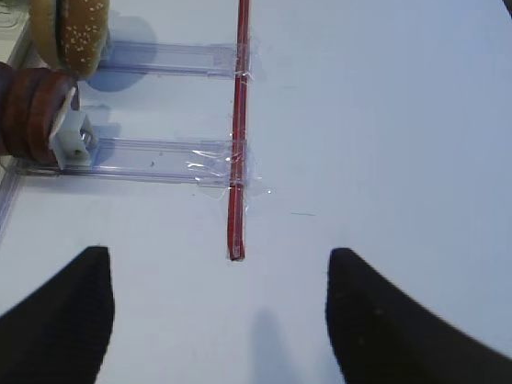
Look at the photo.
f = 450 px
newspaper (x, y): not found
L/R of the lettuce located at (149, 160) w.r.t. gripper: not in the image
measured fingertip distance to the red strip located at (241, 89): 288 millimetres
